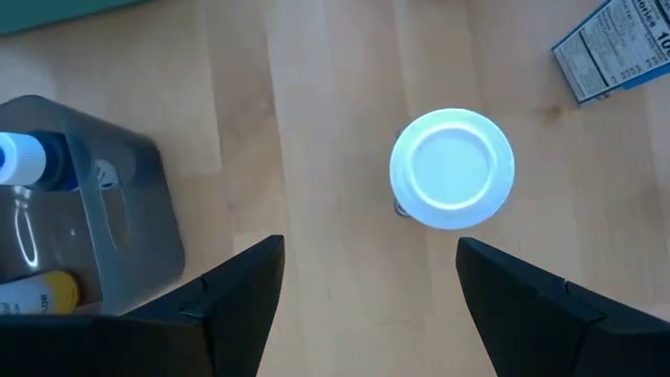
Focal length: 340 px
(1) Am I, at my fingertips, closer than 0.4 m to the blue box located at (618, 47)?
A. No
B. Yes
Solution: B
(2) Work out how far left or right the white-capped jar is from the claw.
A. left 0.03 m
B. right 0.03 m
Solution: B
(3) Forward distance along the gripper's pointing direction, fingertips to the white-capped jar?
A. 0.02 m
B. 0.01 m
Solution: A
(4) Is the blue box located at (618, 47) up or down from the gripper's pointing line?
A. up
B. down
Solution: A
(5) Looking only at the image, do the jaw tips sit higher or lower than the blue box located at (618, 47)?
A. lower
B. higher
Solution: A
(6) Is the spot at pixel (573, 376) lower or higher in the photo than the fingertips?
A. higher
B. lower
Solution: B
